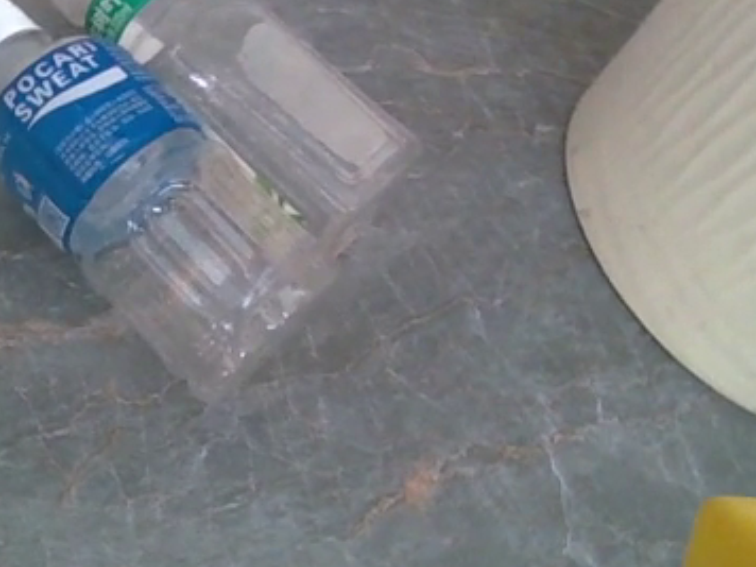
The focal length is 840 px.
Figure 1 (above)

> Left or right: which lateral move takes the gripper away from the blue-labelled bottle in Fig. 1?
right
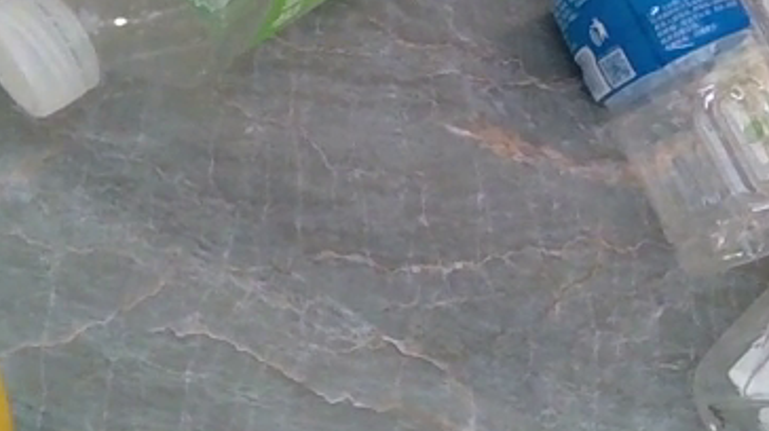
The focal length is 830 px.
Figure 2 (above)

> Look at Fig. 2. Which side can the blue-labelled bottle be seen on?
right
